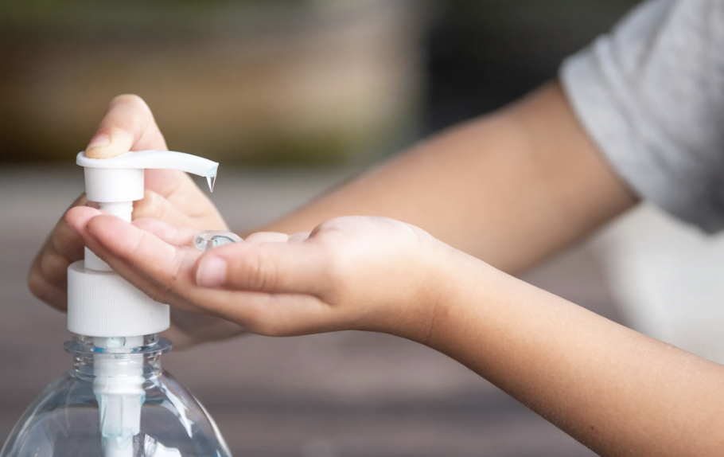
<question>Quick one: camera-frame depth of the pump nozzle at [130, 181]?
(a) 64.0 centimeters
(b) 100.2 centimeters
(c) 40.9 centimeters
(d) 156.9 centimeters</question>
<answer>(c)</answer>
